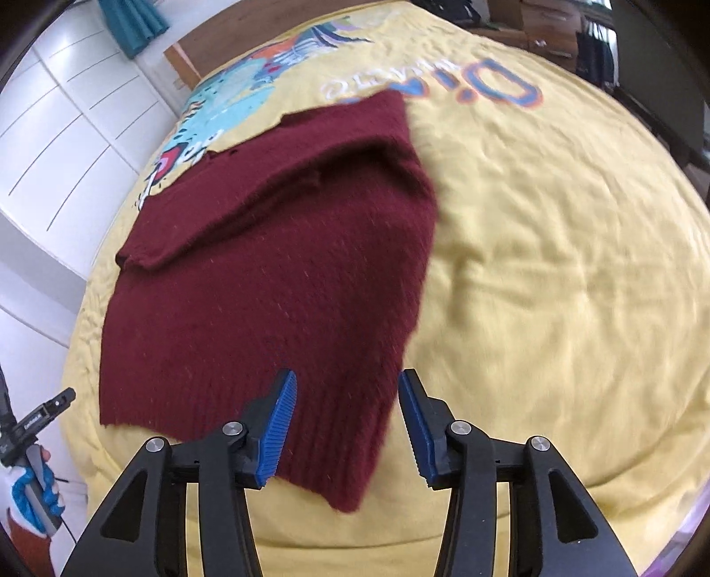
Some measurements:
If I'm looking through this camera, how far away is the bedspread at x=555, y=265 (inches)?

6.1 inches.

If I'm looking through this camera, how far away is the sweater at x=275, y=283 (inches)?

8.5 inches.

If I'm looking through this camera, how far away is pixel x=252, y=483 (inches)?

2.4 inches.

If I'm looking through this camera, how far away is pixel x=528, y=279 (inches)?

6.3 inches.

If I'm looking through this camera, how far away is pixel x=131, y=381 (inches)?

9.9 inches.

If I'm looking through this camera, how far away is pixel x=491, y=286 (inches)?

6.6 inches.

